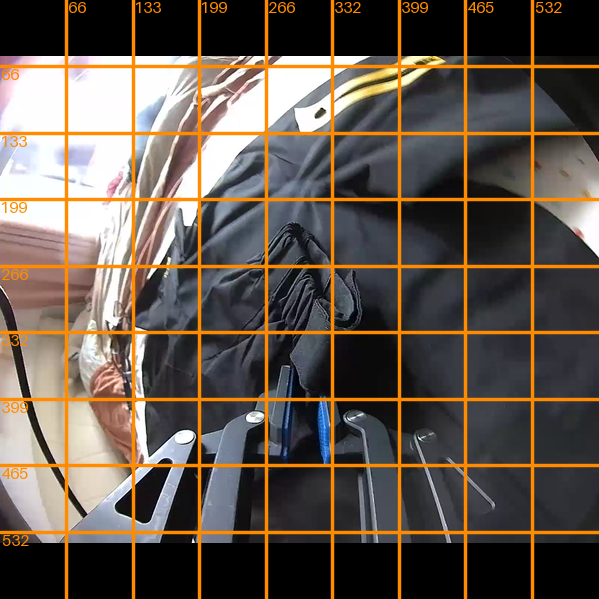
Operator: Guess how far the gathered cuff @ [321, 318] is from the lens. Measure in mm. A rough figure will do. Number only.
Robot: 92
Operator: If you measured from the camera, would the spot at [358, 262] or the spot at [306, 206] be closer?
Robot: spot at [358, 262]
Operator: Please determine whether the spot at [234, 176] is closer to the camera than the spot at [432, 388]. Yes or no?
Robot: no
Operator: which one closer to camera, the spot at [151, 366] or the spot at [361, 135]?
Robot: spot at [361, 135]
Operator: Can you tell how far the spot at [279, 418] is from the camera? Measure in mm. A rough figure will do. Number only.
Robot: 79
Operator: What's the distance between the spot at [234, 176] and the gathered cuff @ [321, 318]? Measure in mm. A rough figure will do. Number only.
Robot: 219
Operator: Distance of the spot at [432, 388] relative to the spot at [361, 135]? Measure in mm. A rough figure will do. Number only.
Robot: 148
